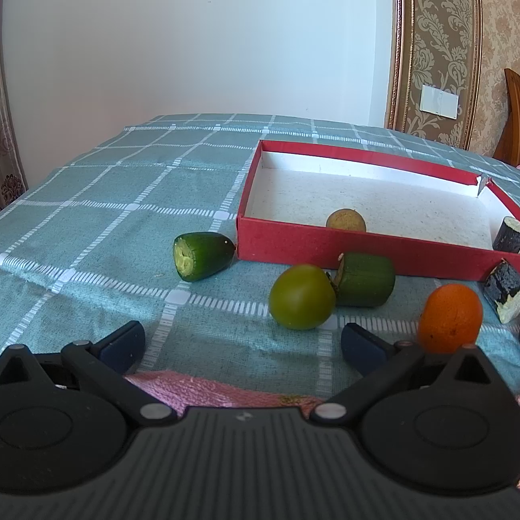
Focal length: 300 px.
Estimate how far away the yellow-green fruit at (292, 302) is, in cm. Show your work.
True span ≈ 3.4 cm
Edge pixels: (271, 313), (330, 283)
Span in pixels = √((330 - 271)² + (313 - 283)²) = 66 px
Distance = focal length · true span / span in pixels = 300 · 3.4 / 66 = 15.5 cm
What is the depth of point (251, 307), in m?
0.17
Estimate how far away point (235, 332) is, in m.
0.16
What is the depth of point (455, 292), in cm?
12.5
